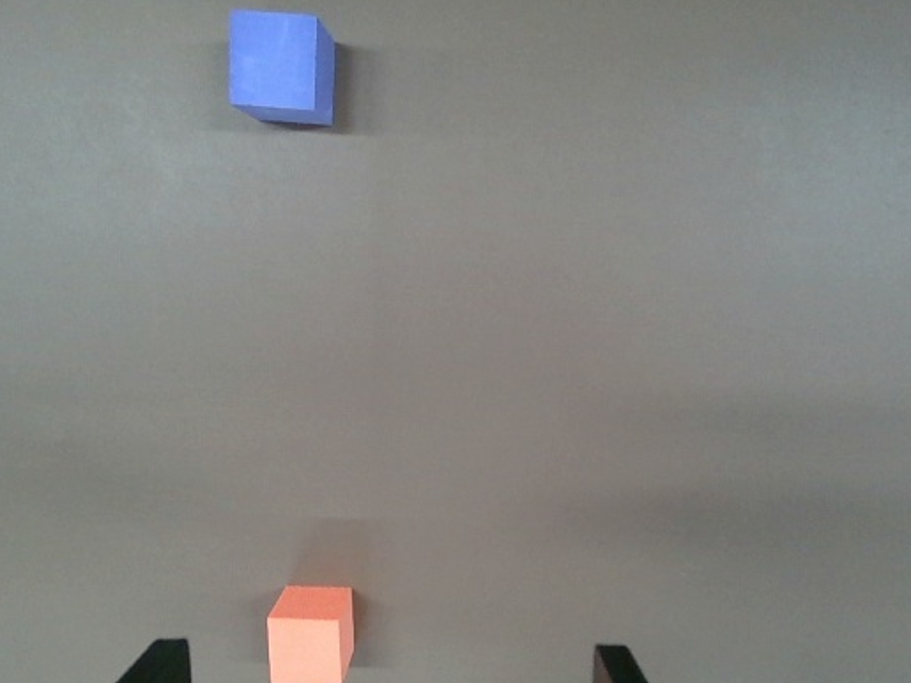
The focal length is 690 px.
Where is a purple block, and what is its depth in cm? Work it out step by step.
Position in the image: (280, 64)
Edges: (229, 64), (335, 72)
Span in pixels = √((335 - 229)² + (72 - 64)²) = 106 px
True span ≈ 7.5 cm
Depth = focal length · true span / span in pixels = 690 · 7.5 / 106 = 48.8 cm
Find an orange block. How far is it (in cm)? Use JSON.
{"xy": [312, 634], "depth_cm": 56.3}
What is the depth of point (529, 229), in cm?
53.7
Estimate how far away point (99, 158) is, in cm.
53.8
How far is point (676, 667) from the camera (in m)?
0.618
